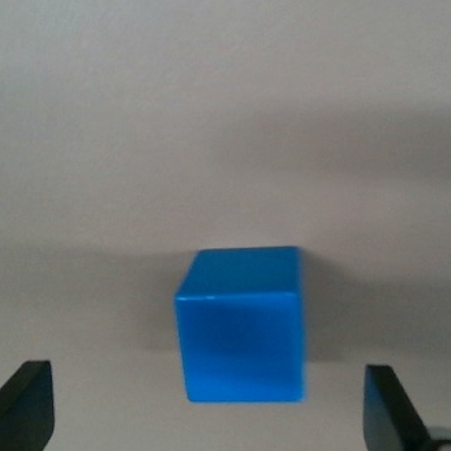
The straight-line distance between the gripper tips and the blue cube is 46 mm.
